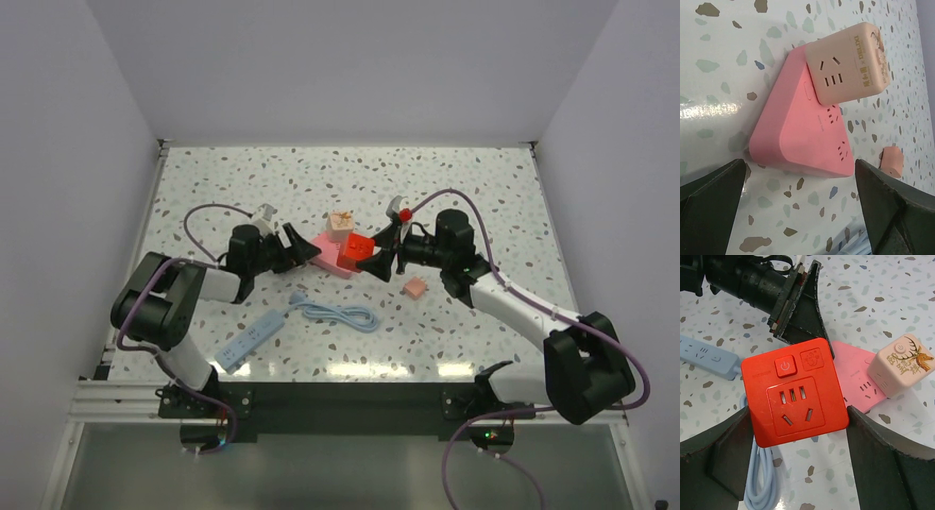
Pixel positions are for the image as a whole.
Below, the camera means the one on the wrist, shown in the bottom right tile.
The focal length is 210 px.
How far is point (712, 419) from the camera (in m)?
0.35
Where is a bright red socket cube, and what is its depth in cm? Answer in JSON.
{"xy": [793, 390], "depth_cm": 12.9}
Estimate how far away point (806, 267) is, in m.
0.50
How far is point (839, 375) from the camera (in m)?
0.31
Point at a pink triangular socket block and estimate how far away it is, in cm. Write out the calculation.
Position in the image: (862, 377)
Edge pixels: (851, 345), (868, 410)
Apparent size = sqrt((868 - 851)^2 + (410 - 345)^2) = 67 px
True size ≈ 10.2 cm
Distance = focal length * true size / apparent size = 210 * 10.2 / 67 = 32.0 cm
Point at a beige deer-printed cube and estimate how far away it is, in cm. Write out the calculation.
Position in the image: (902, 364)
Edge pixels: (886, 346), (915, 383)
Apparent size = sqrt((915 - 886)^2 + (383 - 346)^2) = 47 px
True size ≈ 5.5 cm
Distance = focal length * true size / apparent size = 210 * 5.5 / 47 = 24.6 cm
